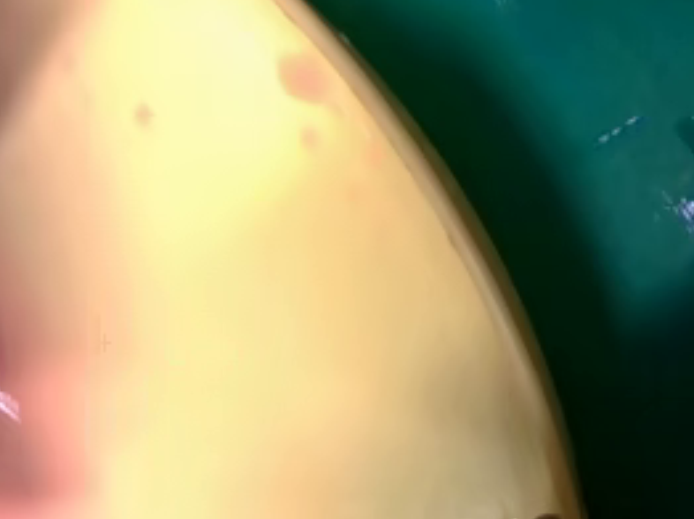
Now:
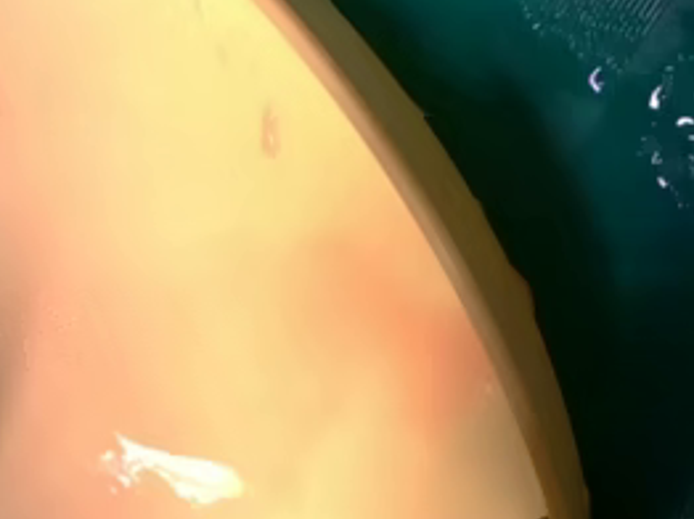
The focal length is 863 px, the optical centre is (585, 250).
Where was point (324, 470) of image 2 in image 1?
out of view
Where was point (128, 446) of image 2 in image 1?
out of view
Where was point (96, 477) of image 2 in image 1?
out of view
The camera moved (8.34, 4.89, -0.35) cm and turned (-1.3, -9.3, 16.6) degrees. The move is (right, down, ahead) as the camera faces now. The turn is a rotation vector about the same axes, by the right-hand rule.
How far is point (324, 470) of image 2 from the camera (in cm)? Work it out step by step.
Match in image 1: out of view, so can't triangulate
Depth by eye ≈ 11.1 cm
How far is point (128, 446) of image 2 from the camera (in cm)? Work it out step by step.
Match in image 1: out of view, so can't triangulate
Depth by eye ≈ 12.2 cm
